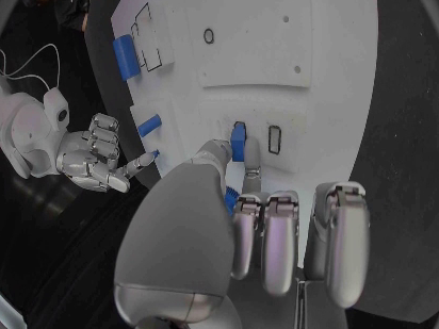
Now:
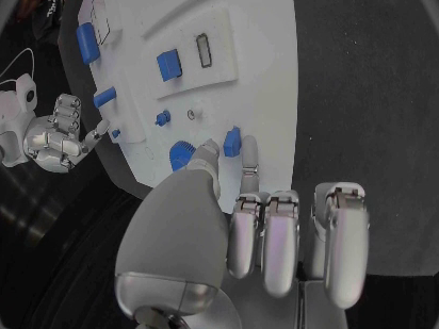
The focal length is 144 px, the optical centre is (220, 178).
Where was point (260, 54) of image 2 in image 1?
[321, 158]
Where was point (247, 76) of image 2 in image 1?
[305, 168]
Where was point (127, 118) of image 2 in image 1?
[170, 145]
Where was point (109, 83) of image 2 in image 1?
[152, 108]
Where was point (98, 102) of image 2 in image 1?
[143, 132]
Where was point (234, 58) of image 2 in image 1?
[299, 152]
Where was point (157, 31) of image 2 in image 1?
[220, 86]
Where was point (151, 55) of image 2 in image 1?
[212, 109]
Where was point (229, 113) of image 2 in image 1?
[281, 186]
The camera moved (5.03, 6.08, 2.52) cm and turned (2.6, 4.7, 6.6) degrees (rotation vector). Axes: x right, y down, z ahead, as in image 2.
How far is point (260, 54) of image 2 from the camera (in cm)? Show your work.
Match in image 1: (321, 158)
Lens distortion: too large to triangulate
Depth by eye ≈ 9.8 cm
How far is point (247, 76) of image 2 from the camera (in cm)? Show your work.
Match in image 1: (305, 168)
Lens distortion: too large to triangulate
Depth by eye ≈ 11.2 cm
